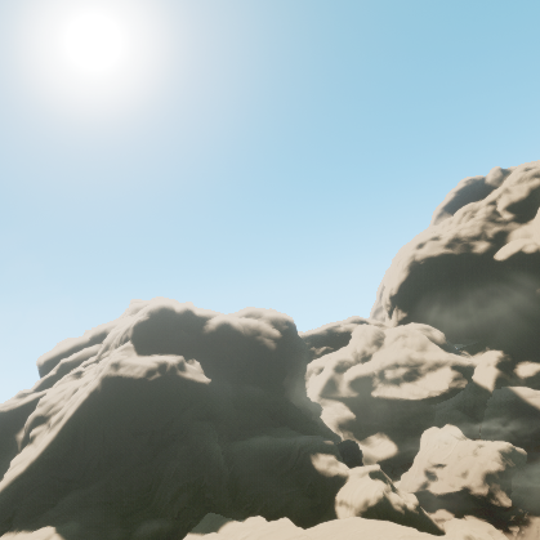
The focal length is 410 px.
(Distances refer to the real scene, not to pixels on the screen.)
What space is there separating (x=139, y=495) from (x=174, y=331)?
26.4 meters

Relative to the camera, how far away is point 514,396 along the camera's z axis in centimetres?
7861

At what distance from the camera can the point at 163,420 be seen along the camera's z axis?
52624 millimetres

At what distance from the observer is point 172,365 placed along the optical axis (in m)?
57.9

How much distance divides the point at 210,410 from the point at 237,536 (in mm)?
21685

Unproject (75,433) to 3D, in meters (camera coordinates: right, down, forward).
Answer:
(-22.39, 18.97, 51.93)

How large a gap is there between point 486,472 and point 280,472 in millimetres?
28939

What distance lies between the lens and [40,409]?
5807 centimetres

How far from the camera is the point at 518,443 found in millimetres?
74279

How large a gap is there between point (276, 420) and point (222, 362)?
12565 millimetres

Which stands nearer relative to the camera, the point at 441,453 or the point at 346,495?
the point at 346,495

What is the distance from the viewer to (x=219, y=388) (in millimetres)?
62382

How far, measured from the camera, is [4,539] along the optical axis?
139 ft

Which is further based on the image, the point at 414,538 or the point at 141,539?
the point at 141,539

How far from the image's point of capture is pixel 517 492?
57.5 m

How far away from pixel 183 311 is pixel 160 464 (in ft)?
97.0

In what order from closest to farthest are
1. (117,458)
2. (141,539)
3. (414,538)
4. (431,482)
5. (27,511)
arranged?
(414,538)
(141,539)
(27,511)
(117,458)
(431,482)

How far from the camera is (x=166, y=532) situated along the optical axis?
43.2 m

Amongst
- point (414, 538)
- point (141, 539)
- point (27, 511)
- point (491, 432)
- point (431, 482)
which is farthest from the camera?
point (491, 432)

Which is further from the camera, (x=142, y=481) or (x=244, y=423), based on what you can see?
(x=244, y=423)

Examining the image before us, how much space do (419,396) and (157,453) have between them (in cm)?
5083

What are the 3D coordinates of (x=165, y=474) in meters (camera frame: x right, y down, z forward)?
(-11.21, 22.47, 48.72)

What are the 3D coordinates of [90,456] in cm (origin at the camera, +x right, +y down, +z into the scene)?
(-2029, 2137, 5131)
